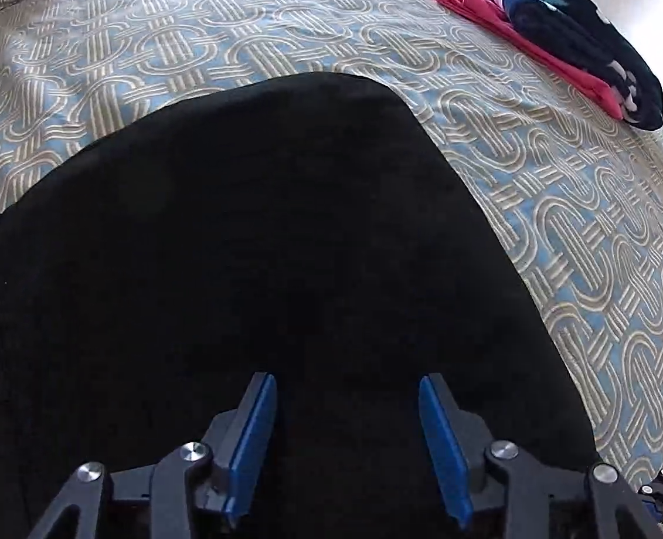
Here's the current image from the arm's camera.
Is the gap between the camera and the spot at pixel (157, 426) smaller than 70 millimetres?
nope
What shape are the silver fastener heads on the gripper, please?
Round
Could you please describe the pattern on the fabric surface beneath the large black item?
Interlaced loops and parallel lines
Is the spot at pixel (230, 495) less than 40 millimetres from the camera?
nope
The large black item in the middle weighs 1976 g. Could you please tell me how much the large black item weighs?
The large black item weighs 1976 g.
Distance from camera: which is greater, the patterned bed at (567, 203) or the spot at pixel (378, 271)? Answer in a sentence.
Given the patterned bed at (567, 203) and the spot at pixel (378, 271), the farther one from the lens is the patterned bed at (567, 203).
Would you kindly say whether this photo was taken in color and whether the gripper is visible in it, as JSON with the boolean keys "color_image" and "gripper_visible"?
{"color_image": true, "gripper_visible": true}
